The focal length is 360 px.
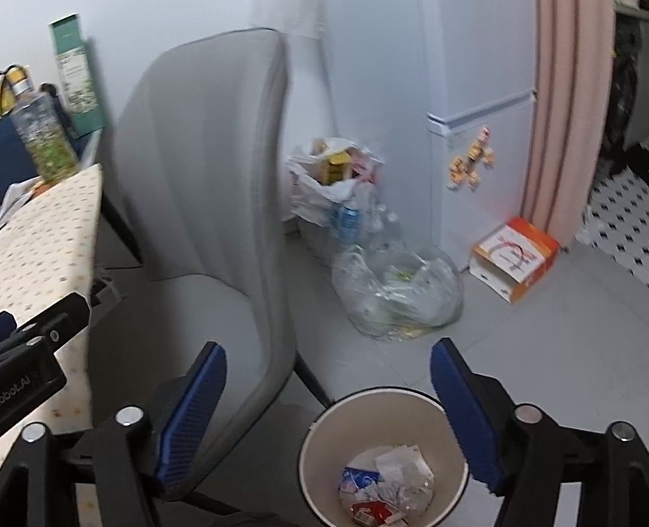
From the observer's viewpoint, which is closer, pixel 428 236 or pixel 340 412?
pixel 340 412

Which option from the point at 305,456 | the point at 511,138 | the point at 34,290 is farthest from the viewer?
the point at 511,138

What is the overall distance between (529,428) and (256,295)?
0.44 meters

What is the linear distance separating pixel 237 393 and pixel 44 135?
597 mm

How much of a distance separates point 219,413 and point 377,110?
87.0 centimetres

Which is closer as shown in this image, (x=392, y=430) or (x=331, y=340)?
(x=392, y=430)

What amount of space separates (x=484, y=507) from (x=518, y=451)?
86.1 centimetres

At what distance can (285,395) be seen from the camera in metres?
0.97

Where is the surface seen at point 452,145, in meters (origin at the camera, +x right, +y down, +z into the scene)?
(0.317, -0.289, 0.814)

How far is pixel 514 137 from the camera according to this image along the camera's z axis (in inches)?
36.74

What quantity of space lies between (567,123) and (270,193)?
3.212ft

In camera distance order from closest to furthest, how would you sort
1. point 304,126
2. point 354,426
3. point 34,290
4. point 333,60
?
point 34,290, point 354,426, point 333,60, point 304,126

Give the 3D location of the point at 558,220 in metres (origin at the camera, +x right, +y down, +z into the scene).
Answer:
(0.805, -0.141, 1.042)

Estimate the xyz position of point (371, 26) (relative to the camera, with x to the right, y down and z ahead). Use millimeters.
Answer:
(120, -606, 770)

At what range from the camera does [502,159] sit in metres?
0.96

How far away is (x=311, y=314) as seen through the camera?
116.6 cm

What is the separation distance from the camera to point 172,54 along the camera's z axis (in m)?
0.55

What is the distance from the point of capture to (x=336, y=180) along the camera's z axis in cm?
117.4

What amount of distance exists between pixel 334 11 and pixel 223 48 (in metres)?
0.58

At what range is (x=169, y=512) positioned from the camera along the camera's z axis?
0.72 meters

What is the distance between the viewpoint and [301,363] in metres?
0.74

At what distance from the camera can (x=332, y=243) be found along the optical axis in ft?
3.71
